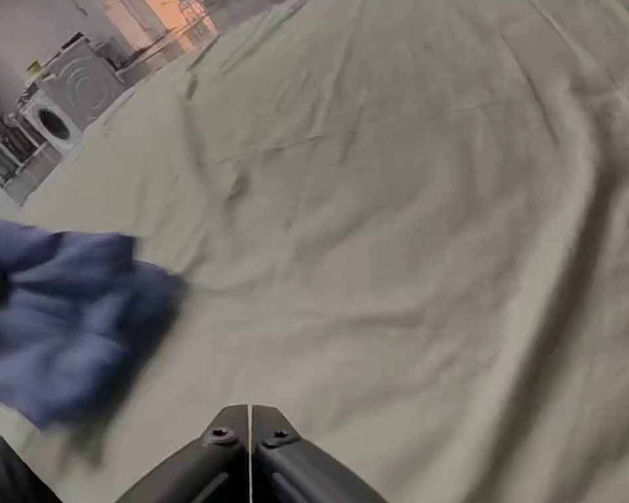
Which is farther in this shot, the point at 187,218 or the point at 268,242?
the point at 187,218

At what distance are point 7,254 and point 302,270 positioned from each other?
0.282m

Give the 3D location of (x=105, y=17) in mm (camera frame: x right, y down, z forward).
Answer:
(-3913, -4665, 5725)

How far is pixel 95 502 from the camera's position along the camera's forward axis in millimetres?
200

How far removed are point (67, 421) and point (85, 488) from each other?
7.7cm

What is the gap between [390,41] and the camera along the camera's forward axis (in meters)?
0.436

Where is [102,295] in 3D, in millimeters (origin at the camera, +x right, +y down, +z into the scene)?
(-174, 37, 279)

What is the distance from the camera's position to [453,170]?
10.23 inches

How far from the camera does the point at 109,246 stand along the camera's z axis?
0.286 meters

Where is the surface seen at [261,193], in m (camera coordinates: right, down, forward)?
(-0.048, -0.054, 0.345)

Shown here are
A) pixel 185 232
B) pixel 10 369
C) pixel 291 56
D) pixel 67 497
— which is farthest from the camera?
pixel 291 56

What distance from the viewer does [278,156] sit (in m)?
0.372

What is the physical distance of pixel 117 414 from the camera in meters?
0.245

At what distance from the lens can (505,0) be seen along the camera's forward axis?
387 mm

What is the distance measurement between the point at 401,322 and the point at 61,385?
9.76 inches

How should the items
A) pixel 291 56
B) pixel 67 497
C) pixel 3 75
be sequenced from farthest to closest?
pixel 3 75 > pixel 291 56 > pixel 67 497

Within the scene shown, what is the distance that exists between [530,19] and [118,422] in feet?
1.849

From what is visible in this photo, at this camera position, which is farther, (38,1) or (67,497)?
(38,1)

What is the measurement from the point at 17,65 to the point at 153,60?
2.890 m

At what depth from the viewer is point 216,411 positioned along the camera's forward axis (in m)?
0.217

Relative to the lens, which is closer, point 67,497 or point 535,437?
point 535,437

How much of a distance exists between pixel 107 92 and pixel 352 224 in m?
2.935

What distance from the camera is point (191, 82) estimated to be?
2.451 ft
